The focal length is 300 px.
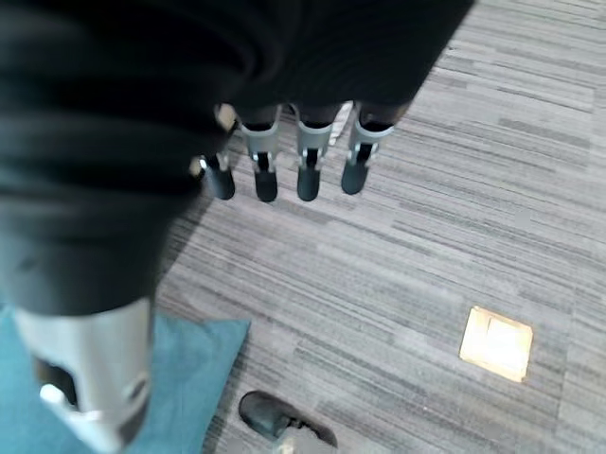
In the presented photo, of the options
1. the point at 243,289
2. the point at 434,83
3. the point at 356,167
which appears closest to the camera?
the point at 356,167

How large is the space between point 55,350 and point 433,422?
0.628m

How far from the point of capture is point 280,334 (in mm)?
595

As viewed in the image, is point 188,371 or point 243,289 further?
point 243,289

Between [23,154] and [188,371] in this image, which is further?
[188,371]

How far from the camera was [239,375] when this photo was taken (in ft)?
1.877

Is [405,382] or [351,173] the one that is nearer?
[351,173]

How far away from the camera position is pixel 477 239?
2.124 ft

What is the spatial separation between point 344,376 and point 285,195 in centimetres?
41.4

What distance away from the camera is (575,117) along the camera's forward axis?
2.468ft

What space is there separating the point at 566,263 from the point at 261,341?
0.650 m

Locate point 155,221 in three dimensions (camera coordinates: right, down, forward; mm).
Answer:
(-27, -4, 62)

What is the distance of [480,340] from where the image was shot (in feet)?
1.887

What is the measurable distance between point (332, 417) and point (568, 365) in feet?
1.469

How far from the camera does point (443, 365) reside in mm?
562

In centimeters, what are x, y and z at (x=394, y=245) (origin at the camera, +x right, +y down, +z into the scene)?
(22.9, 0.9, 65.2)

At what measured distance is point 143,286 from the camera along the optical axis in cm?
6.6

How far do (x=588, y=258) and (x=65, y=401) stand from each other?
87.8 centimetres

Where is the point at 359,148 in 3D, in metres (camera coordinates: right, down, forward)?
(0.033, -0.044, 0.140)

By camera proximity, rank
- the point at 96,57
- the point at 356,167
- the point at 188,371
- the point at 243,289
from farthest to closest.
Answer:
the point at 243,289
the point at 188,371
the point at 356,167
the point at 96,57

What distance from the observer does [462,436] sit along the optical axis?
0.518m

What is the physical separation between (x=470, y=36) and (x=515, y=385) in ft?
3.052

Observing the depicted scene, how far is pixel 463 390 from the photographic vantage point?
21.43 inches
